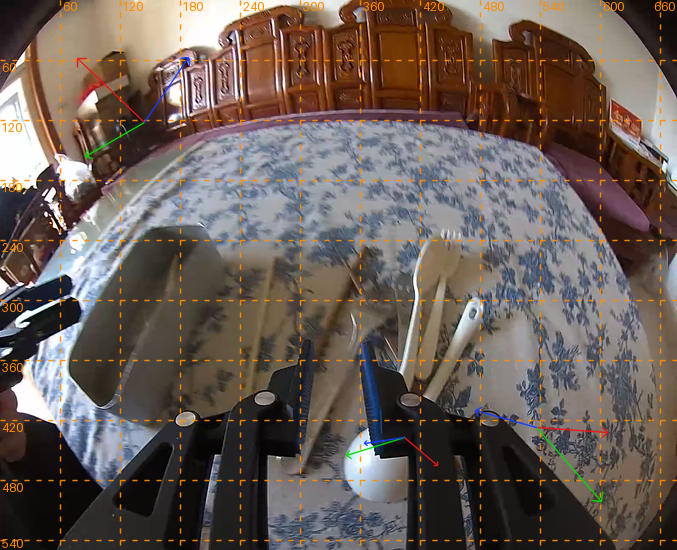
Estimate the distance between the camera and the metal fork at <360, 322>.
214 mm
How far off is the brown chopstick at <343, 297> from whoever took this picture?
232 mm
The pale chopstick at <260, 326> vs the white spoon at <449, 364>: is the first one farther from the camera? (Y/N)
Y
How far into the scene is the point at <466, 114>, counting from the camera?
877 mm
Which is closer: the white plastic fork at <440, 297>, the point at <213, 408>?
The point at <213, 408>
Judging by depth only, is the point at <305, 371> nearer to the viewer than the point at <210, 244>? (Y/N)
Y
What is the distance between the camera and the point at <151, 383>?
165 mm
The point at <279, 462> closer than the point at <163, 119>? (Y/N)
Y
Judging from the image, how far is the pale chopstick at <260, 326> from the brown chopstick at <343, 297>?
78 mm
